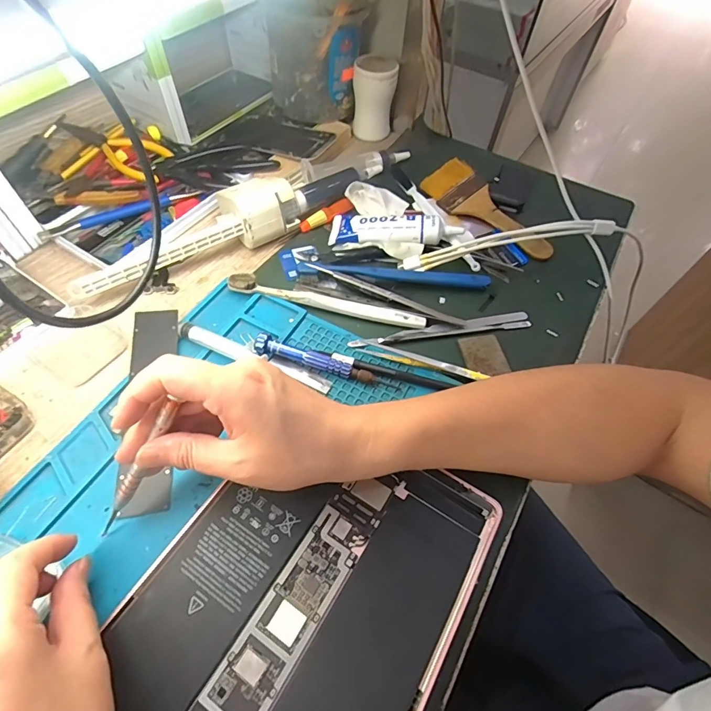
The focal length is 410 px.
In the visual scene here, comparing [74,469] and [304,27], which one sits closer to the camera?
[74,469]

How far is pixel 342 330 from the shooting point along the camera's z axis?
0.371 m

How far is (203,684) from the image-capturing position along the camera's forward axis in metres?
0.228

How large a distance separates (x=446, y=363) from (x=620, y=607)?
39.5cm

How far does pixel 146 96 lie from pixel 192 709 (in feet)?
1.822

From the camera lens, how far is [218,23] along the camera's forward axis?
22.51 inches

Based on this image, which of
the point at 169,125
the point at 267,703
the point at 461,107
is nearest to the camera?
the point at 267,703

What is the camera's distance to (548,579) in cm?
48.4

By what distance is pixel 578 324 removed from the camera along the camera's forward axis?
1.258 feet

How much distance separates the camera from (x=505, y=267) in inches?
16.48

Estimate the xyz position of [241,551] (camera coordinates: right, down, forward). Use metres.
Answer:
(-0.074, 0.126, 0.266)

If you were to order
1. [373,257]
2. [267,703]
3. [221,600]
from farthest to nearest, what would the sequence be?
1. [373,257]
2. [221,600]
3. [267,703]

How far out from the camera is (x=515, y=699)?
0.417 m

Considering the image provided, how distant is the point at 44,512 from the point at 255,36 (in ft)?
2.064

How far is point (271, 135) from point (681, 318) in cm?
98.3

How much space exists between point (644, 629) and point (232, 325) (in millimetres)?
556

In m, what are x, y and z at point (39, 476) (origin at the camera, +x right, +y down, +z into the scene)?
(-0.220, 0.084, 0.286)

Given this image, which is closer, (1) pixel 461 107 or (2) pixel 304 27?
(2) pixel 304 27

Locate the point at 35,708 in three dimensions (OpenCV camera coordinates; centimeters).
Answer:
(-12.9, 14.2, 16.6)

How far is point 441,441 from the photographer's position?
0.259 metres

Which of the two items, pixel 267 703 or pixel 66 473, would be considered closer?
pixel 267 703

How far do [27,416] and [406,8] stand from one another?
558 millimetres

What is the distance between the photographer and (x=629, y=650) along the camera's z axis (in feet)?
1.433
